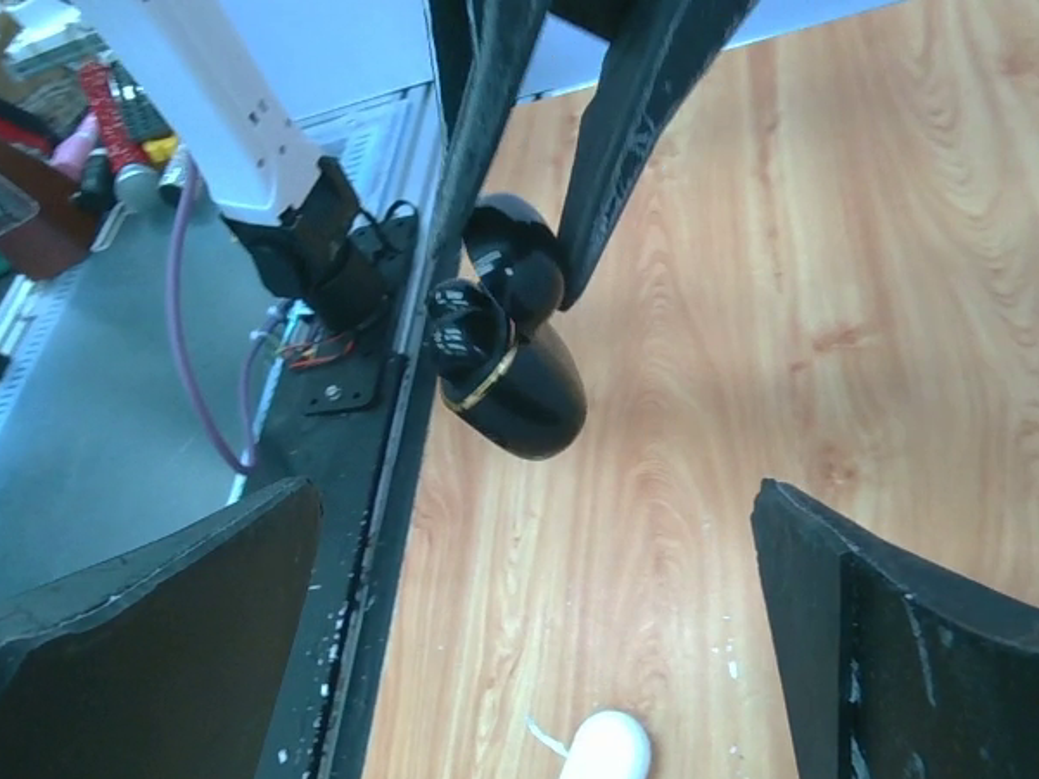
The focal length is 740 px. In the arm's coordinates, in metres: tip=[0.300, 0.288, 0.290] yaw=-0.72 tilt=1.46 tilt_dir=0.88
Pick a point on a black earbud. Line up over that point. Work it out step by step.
Black earbud: pixel (512, 389)
Going straight down, the gripper lands at: (716, 735)
Error right in the image ~ 0.000 m
Error up in the image ~ 0.020 m
Image right, in the arm's axes = (cos(yaw), sin(yaw)) = (cos(-0.72), sin(-0.72)) = (0.752, -0.659)
Image up, in the arm's axes = (-sin(yaw), cos(yaw)) = (0.659, 0.752)
Move = error right * image right + error up * image up = 0.000 * (0.752, -0.659) + 0.020 * (0.659, 0.752) = (0.013, 0.015) m
Goal = tip + move = (0.300, 0.288) + (0.013, 0.015) = (0.313, 0.303) m
Length of the move = sqrt(0.013**2 + 0.015**2) = 0.01985 m
Lined up to begin with (within 0.02 m)? 0.01985 < 0.02, so yes
